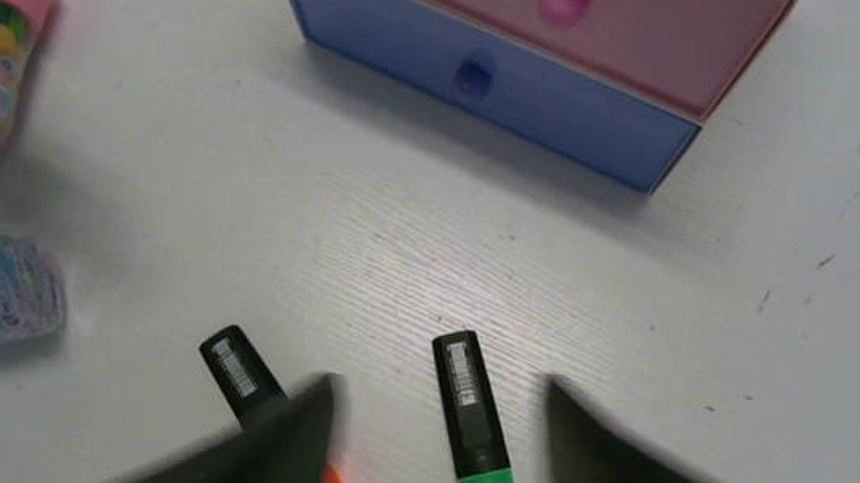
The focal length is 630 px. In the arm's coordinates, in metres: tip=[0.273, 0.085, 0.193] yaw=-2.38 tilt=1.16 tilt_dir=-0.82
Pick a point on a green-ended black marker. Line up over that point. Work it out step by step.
Green-ended black marker: at (484, 477)
Spot straight below the gripper: (446, 445)
Offset right in the image ~ 0.019 m
Offset up in the image ~ -0.017 m
Image right, in the arm's axes = (cos(yaw), sin(yaw)) = (cos(-2.38), sin(-2.38)) = (-0.724, -0.690)
Image up, in the arm's axes = (-sin(yaw), cos(yaw)) = (0.690, -0.724)
Move = offset right * image right + offset up * image up = 0.019 * (-0.724, -0.690) + (-0.017) * (0.690, -0.724) = (-0.025, -0.001) m
Target = tip + move = (0.273, 0.085) + (-0.025, -0.001) = (0.248, 0.084) m
Length of the move = sqrt((-0.025)**2 + (-0.001)**2) = 0.025 m
Lined up before the move (within 0.02 m)? 0.025 >= 0.02, so no
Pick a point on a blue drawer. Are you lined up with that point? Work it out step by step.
Blue drawer: at (373, 23)
Spot straight below the gripper: (446, 445)
Offset right in the image ~ -0.040 m
Offset up in the image ~ 0.214 m
Image right, in the arm's axes = (cos(yaw), sin(yaw)) = (cos(-2.38), sin(-2.38)) = (-0.724, -0.690)
Image up, in the arm's axes = (-sin(yaw), cos(yaw)) = (0.690, -0.724)
Move = offset right * image right + offset up * image up = -0.040 * (-0.724, -0.690) + 0.214 * (0.690, -0.724) = (0.177, -0.127) m
Target = tip + move = (0.273, 0.085) + (0.177, -0.127) = (0.450, -0.042) m
Length of the move = sqrt(0.177**2 + (-0.127)**2) = 0.218 m
Lined up (within 0.02 m)? 0.218 >= 0.02, so no
